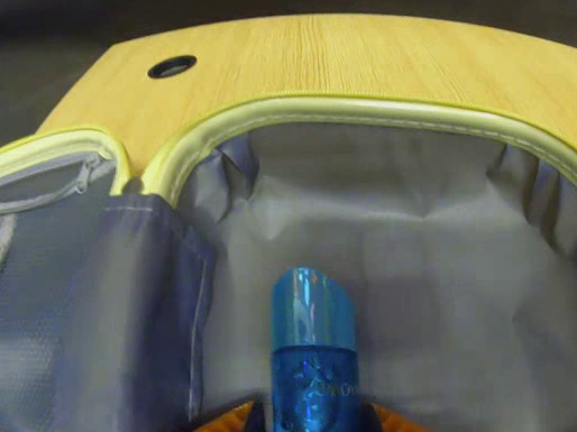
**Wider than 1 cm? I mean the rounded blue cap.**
yep

